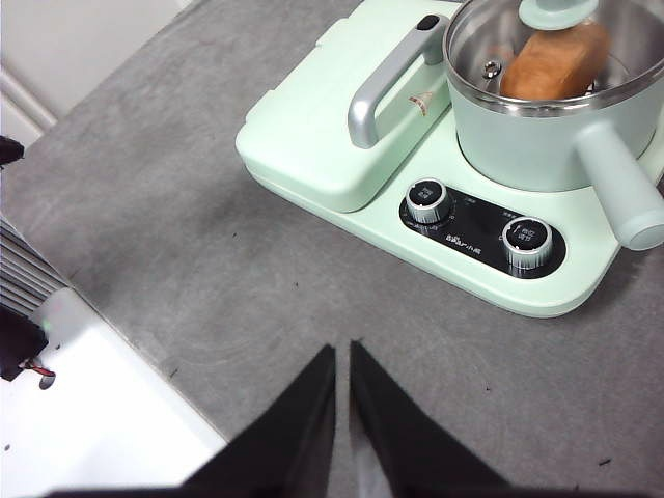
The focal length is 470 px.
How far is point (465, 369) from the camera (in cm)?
36.9
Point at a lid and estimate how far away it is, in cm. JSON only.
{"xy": [294, 142], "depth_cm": 44.5}
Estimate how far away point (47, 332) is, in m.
0.53
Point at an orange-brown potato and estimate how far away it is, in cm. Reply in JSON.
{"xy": [558, 62], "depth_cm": 32.5}
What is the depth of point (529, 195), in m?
0.37
